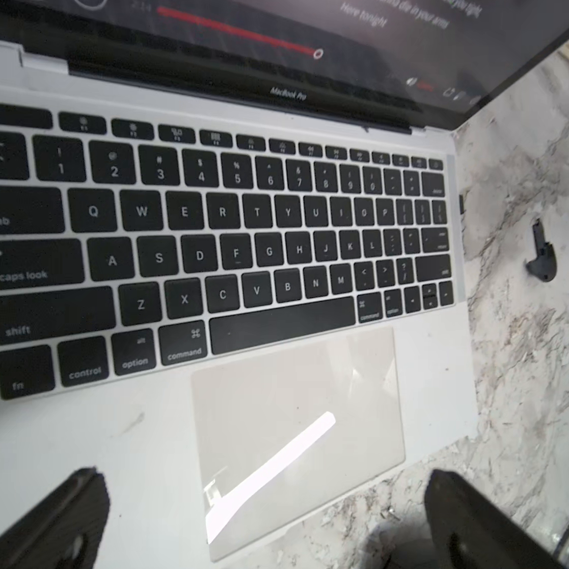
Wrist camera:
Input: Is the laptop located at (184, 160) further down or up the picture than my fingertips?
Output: Up
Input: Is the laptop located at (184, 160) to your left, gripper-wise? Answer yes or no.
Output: Yes
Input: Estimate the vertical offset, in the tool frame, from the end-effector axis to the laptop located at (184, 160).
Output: 67 millimetres up
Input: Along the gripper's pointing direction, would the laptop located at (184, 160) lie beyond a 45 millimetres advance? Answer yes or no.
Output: Yes
